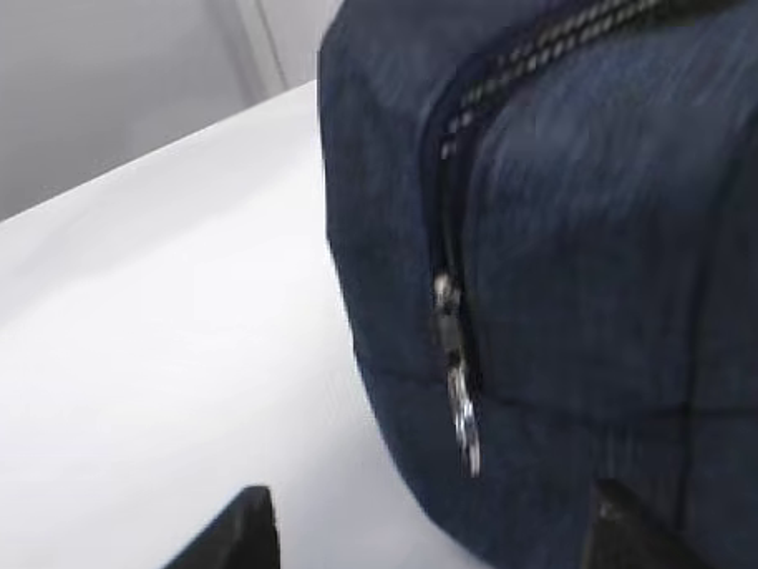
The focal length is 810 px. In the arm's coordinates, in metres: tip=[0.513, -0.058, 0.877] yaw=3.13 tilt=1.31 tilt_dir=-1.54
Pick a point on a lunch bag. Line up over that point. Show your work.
Lunch bag: at (695, 299)
Where the gripper would land: below the image
Gap right in the image ≈ 0.051 m
Gap up in the image ≈ 0.047 m
Image right, in the arm's axes = (cos(yaw), sin(yaw)) = (cos(3.13), sin(3.13)) = (-1.000, 0.012)
Image up, in the arm's axes = (-sin(yaw), cos(yaw)) = (-0.012, -1.000)
Move = gap right * image right + gap up * image up = 0.051 * (-1.000, 0.012) + 0.047 * (-0.012, -1.000) = (-0.052, -0.046) m
Goal = tip + move = (0.513, -0.058) + (-0.052, -0.046) = (0.461, -0.104) m
Length of the move = sqrt((-0.052)^2 + (-0.046)^2) = 0.069 m
Lined up already (within 0.02 m)? 0.069 >= 0.02, so no
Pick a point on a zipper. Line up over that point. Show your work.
Zipper: at (455, 249)
Where the gripper would land: below the image
Gap right in the image ≈ 0.008 m
Gap up in the image ≈ 0.078 m
Image right, in the arm's axes = (cos(yaw), sin(yaw)) = (cos(3.13), sin(3.13)) = (-1.000, 0.012)
Image up, in the arm's axes = (-sin(yaw), cos(yaw)) = (-0.012, -1.000)
Move = gap right * image right + gap up * image up = 0.008 * (-1.000, 0.012) + 0.078 * (-0.012, -1.000) = (-0.009, -0.078) m
Goal = tip + move = (0.513, -0.058) + (-0.009, -0.078) = (0.504, -0.136) m
Length of the move = sqrt((-0.009)^2 + (-0.078)^2) = 0.079 m
Lined up already (within 0.02 m)? 0.079 >= 0.02, so no
